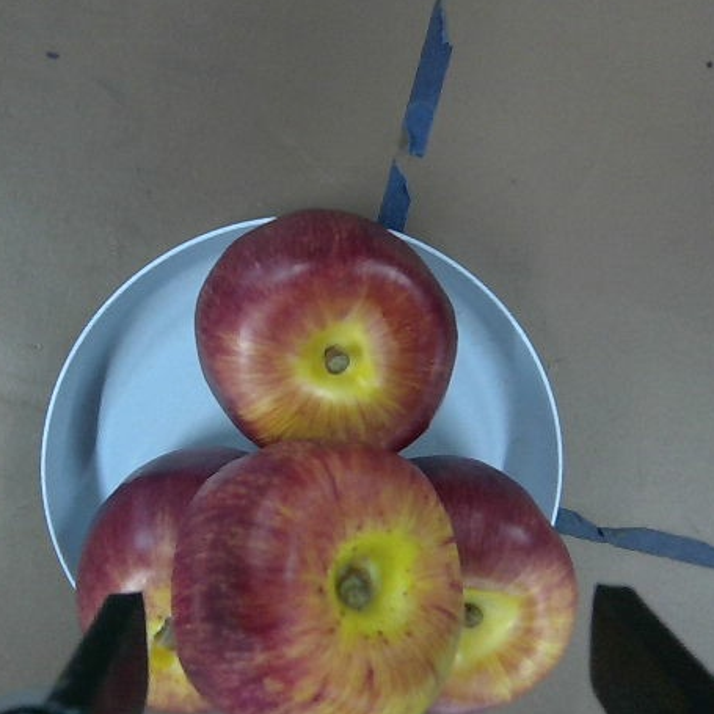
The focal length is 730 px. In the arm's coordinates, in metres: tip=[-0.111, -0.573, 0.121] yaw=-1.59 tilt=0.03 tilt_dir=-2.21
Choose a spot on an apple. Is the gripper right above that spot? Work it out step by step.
Apple: at (327, 328)
Spot straight below the gripper: (366, 611)
Gap right in the picture ~ -0.006 m
Gap up in the picture ~ 0.059 m
Picture right, in the arm's axes = (cos(yaw), sin(yaw)) = (cos(-1.59), sin(-1.59)) = (-0.019, -1.000)
Picture up, in the arm's axes = (-sin(yaw), cos(yaw)) = (1.000, -0.019)
Move = gap right * picture right + gap up * picture up = -0.006 * (-0.019, -1.000) + 0.059 * (1.000, -0.019) = (0.059, 0.005) m
Target = tip + move = (-0.111, -0.573) + (0.059, 0.005) = (-0.052, -0.568) m
Distance to move = sqrt(0.059**2 + 0.005**2) = 0.059 m
Lined up (within 0.02 m)? 0.059 >= 0.02, so no
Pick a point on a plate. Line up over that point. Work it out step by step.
Plate: at (131, 399)
Spot straight below the gripper: (366, 611)
Gap right in the picture ~ -0.075 m
Gap up in the picture ~ 0.028 m
Picture right, in the arm's axes = (cos(yaw), sin(yaw)) = (cos(-1.59), sin(-1.59)) = (-0.019, -1.000)
Picture up, in the arm's axes = (-sin(yaw), cos(yaw)) = (1.000, -0.019)
Move = gap right * picture right + gap up * picture up = -0.075 * (-0.019, -1.000) + 0.028 * (1.000, -0.019) = (0.029, 0.074) m
Target = tip + move = (-0.111, -0.573) + (0.029, 0.074) = (-0.082, -0.499) m
Distance to move = sqrt(0.029**2 + 0.074**2) = 0.079 m
Lined up before the move (within 0.02 m)? 0.079 >= 0.02, so no
